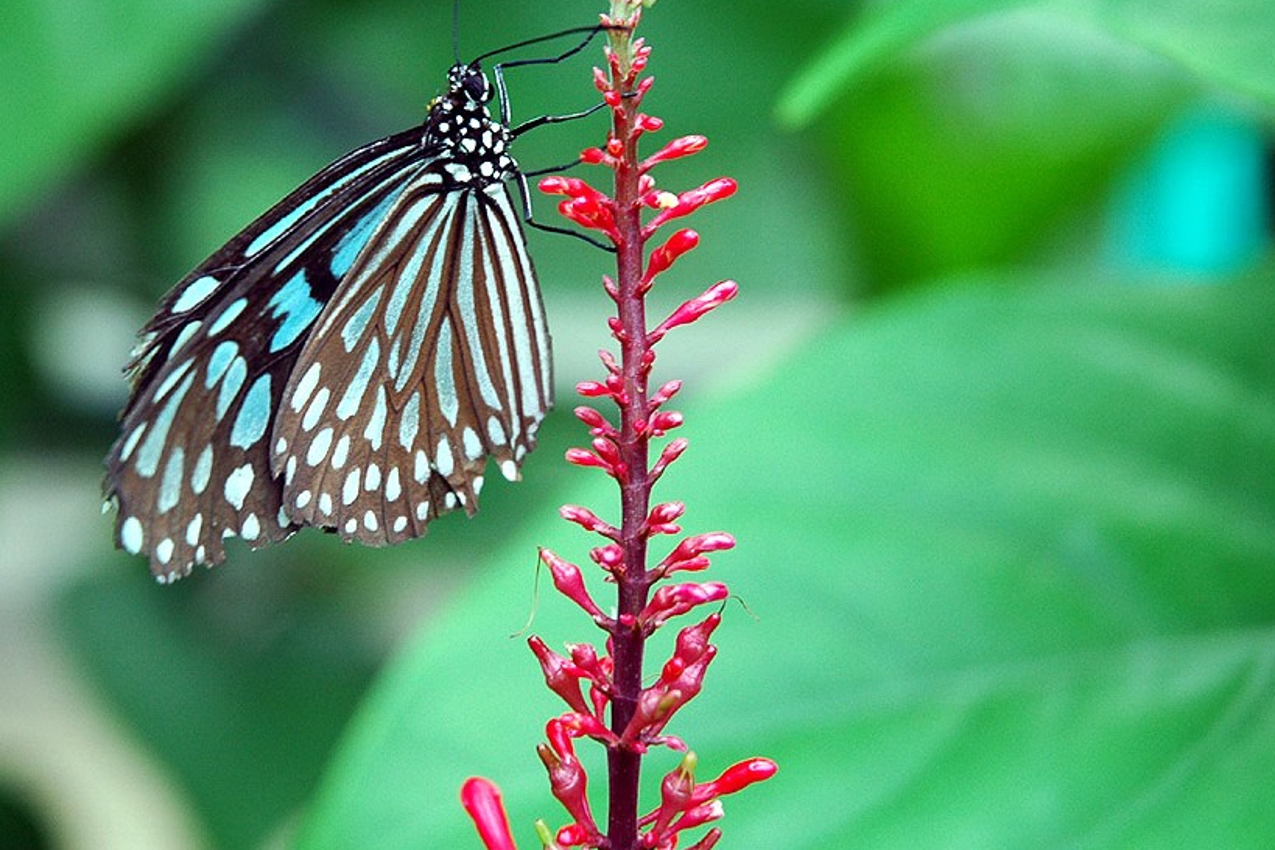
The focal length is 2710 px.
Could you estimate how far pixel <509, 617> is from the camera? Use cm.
It's roughly 31.3cm from the lens.
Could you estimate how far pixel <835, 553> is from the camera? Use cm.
It's roughly 32.8cm from the lens.
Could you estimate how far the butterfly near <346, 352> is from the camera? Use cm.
It's roughly 24.7cm from the lens.
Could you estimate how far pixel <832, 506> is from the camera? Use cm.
It's roughly 33.4cm from the lens.
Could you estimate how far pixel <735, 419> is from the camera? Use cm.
It's roughly 34.2cm from the lens.
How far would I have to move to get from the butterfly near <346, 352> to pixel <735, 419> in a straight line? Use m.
0.105m or so.
